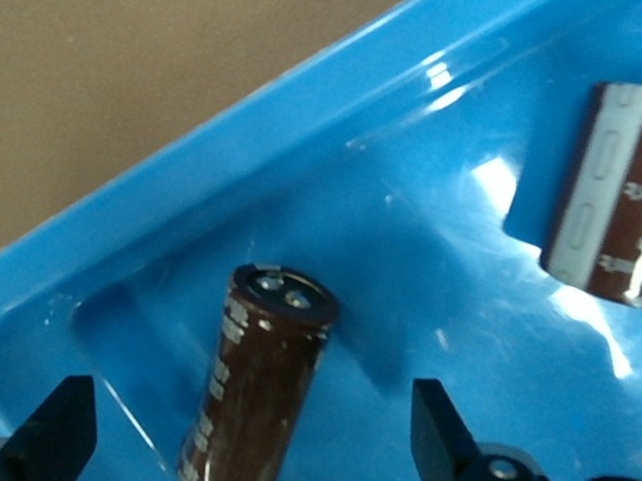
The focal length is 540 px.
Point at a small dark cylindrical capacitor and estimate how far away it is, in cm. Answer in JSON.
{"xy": [278, 319], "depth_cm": 12.6}
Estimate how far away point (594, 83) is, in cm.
13.1
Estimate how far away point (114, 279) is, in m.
0.156
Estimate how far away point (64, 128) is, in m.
0.151
